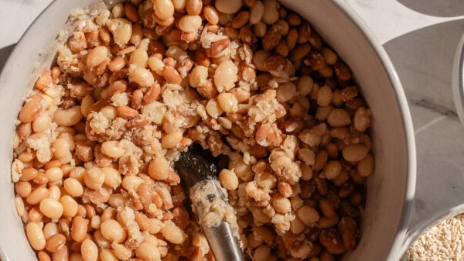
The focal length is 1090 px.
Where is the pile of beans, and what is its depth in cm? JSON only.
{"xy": [173, 108], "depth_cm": 69.6}
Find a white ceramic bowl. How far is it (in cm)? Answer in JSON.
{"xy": [380, 193], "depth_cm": 68.5}
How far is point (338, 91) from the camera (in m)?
0.70
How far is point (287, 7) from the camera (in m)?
0.70
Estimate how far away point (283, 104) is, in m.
0.70
